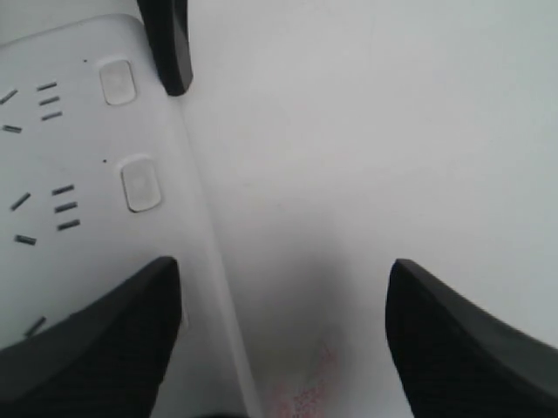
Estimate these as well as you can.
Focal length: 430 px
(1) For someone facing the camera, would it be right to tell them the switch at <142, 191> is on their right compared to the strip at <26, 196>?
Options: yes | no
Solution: no
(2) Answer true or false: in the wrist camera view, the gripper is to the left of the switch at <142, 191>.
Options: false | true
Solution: false
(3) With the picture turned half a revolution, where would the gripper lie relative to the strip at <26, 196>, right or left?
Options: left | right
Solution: left
